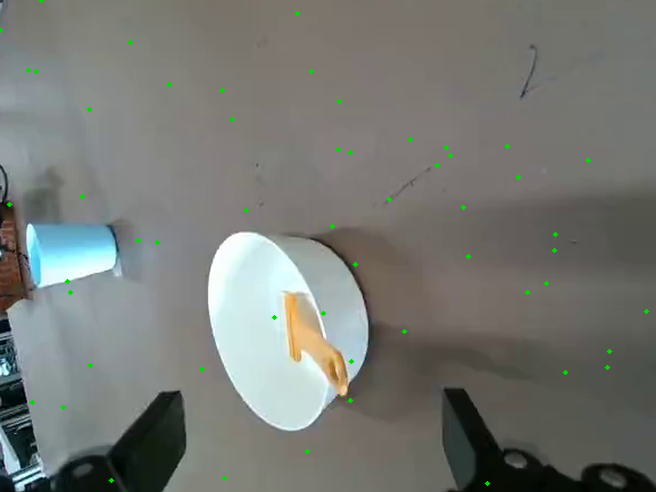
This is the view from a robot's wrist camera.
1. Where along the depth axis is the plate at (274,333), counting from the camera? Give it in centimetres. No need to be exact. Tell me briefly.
Somewhere near 31 cm.
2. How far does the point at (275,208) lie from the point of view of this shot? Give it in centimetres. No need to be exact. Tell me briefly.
Close to 31 cm.
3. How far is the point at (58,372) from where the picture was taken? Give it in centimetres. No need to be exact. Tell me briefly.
97 cm, roughly.
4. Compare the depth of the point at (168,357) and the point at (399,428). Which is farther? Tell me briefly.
The point at (168,357) lies farther out.
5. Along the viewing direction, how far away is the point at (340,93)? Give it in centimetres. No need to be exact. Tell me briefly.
I'd say 25 cm.
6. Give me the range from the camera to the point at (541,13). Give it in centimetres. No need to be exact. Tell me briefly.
Somewhere near 17 cm.
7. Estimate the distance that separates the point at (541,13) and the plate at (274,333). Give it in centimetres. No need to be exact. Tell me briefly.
Around 24 cm.
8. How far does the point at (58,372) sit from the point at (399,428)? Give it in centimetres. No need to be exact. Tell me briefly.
I get 96 cm.
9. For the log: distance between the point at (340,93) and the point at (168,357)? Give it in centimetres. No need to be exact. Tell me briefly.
Roughly 37 cm in a straight line.
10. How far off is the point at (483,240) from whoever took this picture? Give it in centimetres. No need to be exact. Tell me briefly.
The camera is 20 cm from the point at (483,240).
